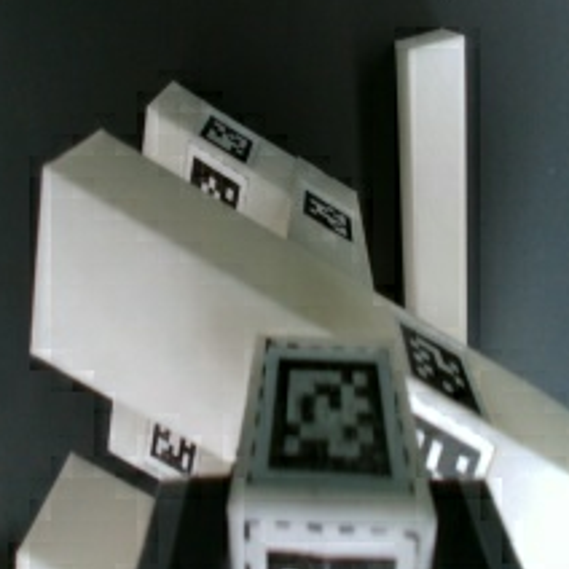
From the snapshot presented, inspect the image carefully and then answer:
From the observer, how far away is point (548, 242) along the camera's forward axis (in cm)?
20.0

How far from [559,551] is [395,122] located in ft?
0.383

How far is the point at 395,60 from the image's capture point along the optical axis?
0.187m

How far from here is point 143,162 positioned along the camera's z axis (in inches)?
5.03

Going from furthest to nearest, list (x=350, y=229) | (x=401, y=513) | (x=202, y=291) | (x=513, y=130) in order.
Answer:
(x=513, y=130), (x=350, y=229), (x=202, y=291), (x=401, y=513)

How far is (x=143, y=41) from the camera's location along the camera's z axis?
0.195 meters

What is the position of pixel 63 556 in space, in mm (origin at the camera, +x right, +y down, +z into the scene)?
(-69, 48, 133)

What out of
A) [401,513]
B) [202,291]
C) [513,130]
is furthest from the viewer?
[513,130]

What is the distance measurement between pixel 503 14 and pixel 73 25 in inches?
7.52

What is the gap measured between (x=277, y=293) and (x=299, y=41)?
0.102m

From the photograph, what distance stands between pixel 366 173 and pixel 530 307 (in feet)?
0.293

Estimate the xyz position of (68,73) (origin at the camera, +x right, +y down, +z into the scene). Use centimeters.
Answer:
(-10.1, -5.6, 20.1)

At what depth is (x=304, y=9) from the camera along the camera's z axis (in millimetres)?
187

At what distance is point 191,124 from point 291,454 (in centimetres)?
12.7

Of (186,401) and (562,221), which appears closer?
(186,401)

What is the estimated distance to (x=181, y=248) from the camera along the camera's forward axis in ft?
0.348

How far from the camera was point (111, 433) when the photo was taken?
0.201 m

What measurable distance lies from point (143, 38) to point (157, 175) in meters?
0.087

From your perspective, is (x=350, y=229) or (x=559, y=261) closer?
(x=350, y=229)

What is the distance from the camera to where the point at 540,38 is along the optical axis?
18.2 cm

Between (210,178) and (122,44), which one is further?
(122,44)

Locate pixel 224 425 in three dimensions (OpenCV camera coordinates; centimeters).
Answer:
(-1.6, 2.1, 11.4)

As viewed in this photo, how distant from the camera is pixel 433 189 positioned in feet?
0.547
